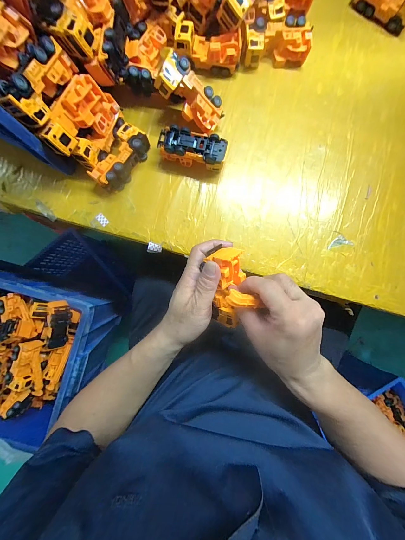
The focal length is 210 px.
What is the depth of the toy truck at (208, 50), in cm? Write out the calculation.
Edge pixels: (173, 41), (241, 52)
True size ≈ 10.9 cm
Size in the image = √((241 − 173)² + (52 − 41)²) = 69 px
Distance = focal length × true size / size in the image = 210 × 10.9 / 69 = 33.2 cm
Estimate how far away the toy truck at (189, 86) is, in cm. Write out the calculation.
Edge pixels: (161, 63), (219, 124)
True size ≈ 12.4 cm
Size in the image = √((219 − 161)² + (124 − 63)²) = 84 px
Distance = focal length × true size / size in the image = 210 × 12.4 / 84 = 31.0 cm
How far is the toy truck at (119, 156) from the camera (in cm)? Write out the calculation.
Edge pixels: (140, 130), (101, 186)
True size ≈ 10.9 cm
Size in the image = √((140 − 101)² + (186 − 130)²) = 68 px
Distance = focal length × true size / size in the image = 210 × 10.9 / 68 = 33.7 cm
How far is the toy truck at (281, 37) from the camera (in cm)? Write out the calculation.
Edge pixels: (243, 41), (312, 41)
True size ≈ 11.2 cm
Size in the image = 312 − 243 = 69 px
Distance = focal length × true size / size in the image = 210 × 11.2 / 69 = 34.1 cm
